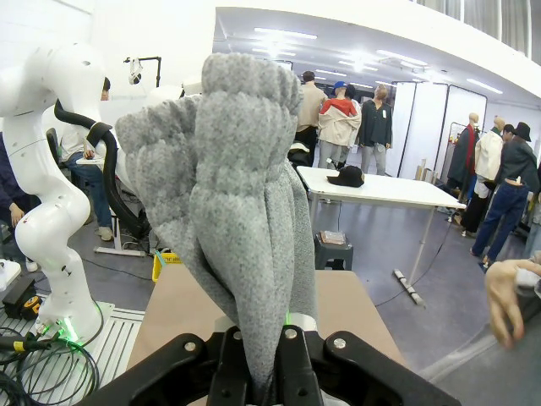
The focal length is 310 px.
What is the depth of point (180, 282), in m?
0.804
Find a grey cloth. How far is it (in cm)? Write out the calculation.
Position in the image: (378, 150)
Edge pixels: (362, 158), (386, 160)
Size in pixels = sqrt((386 - 362)**2 + (160 - 158)**2) = 24 px
Physical size ~ 37.3 cm
Distance from the camera = focal length * physical size / size in pixels = 310 * 37.3 / 24 = 481.8 cm
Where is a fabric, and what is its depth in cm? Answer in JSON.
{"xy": [314, 96], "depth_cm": 388.3}
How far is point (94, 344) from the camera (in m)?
0.685
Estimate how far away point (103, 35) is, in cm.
309.7
